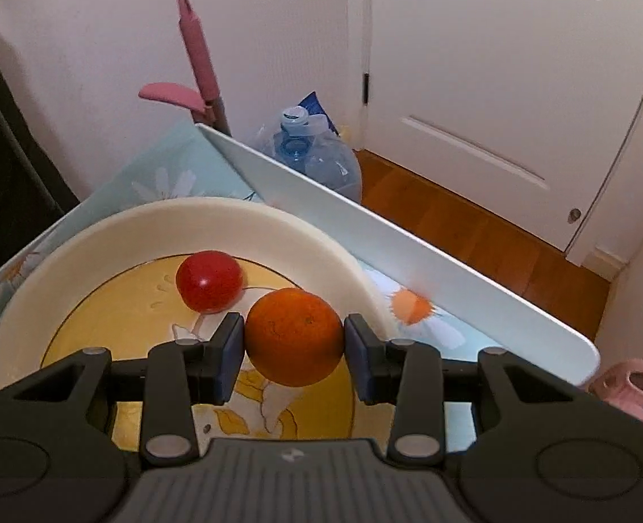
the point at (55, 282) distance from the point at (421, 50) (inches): 42.9
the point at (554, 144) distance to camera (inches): 37.7
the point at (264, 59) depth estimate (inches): 36.3
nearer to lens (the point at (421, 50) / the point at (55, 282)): point at (55, 282)
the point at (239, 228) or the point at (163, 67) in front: point at (239, 228)
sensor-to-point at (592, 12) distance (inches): 25.8
